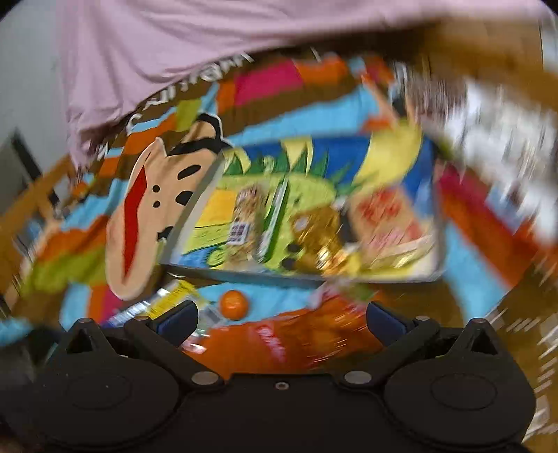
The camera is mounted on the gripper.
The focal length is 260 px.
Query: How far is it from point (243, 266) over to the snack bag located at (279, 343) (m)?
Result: 0.098 m.
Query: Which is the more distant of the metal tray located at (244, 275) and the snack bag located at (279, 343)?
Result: The metal tray.
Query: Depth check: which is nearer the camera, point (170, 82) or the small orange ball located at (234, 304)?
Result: The small orange ball located at (234, 304).
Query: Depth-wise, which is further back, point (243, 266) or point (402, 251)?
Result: Point (243, 266).
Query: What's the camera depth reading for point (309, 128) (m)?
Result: 0.439 m.
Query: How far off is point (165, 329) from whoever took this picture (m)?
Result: 0.095 m.
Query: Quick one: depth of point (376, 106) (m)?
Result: 0.398 m.
